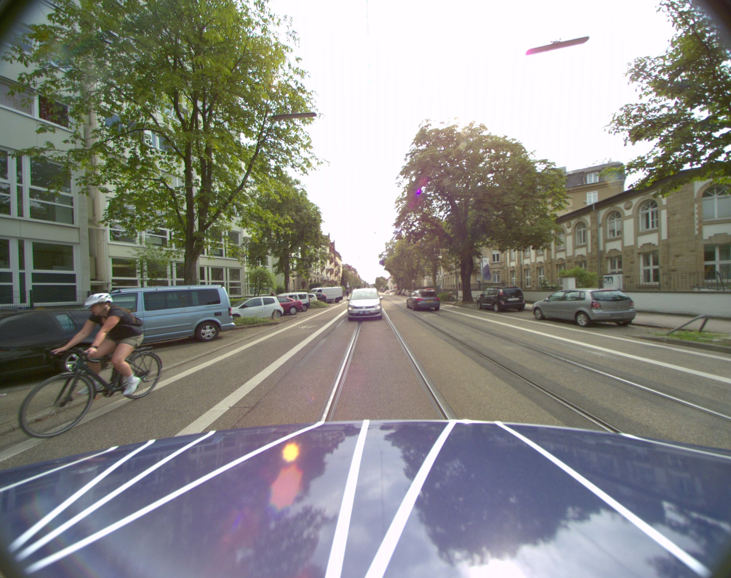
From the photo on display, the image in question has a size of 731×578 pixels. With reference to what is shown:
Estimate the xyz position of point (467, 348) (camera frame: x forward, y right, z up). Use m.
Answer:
(7.09, 2.77, -1.55)

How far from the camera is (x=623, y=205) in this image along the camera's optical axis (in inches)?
749

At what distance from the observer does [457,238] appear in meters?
22.7

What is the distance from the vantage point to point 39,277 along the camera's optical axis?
11357 millimetres

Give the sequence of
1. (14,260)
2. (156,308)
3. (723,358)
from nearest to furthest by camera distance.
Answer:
(723,358) → (156,308) → (14,260)

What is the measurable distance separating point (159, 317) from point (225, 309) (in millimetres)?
1896

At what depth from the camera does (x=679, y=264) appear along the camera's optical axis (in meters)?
15.6

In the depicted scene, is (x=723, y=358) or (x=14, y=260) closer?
(x=723, y=358)

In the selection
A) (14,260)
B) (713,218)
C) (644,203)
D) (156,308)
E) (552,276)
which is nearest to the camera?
(156,308)

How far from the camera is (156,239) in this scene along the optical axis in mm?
18770

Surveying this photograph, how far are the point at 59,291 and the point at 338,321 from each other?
42.6ft

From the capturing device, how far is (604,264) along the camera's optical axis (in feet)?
67.9

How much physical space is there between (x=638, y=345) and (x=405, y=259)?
43644 millimetres

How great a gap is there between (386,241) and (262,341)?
63757 millimetres

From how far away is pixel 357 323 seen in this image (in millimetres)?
13143

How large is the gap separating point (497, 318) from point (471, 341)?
7.05 metres

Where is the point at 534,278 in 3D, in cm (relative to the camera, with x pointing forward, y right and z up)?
(2965, 1939, 148)

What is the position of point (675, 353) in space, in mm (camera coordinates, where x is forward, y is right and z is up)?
(6290, 7553, -1499)

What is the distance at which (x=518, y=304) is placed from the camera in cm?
1547

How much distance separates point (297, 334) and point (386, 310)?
10368 mm

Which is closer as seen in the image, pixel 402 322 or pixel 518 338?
pixel 518 338

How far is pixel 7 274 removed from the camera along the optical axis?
10.6 m

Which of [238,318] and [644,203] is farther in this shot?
[644,203]
